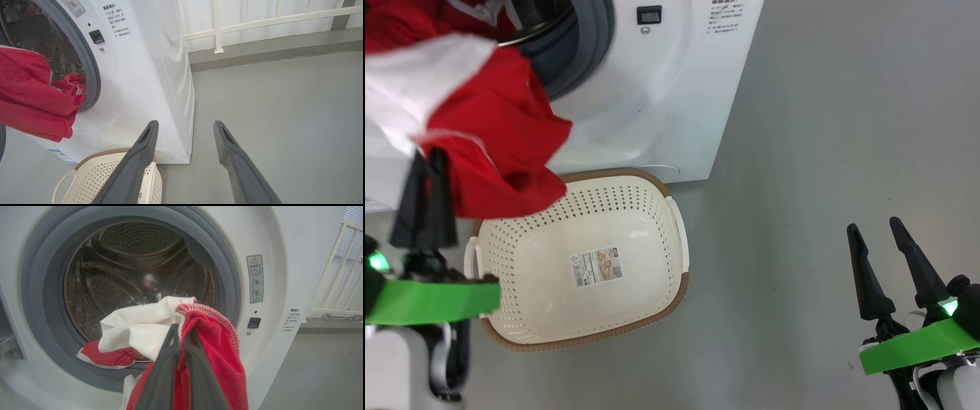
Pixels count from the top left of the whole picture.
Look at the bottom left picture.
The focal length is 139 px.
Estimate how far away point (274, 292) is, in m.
0.228
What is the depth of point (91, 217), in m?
0.152
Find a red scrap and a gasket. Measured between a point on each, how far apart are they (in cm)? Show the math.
Red scrap: pixel (110, 356), depth: about 27.7 cm
Gasket: pixel (36, 319), depth: about 18.3 cm
Difference in the image plane: about 10.3 cm
Depth difference = 27.7 - 18.3 = 9.4 cm
Distance = sqrt(difference in the image plane^2 + depth difference^2) = sqrt(10.3^2 + 9.4^2) = 13.9 cm
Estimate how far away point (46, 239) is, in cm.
15.1
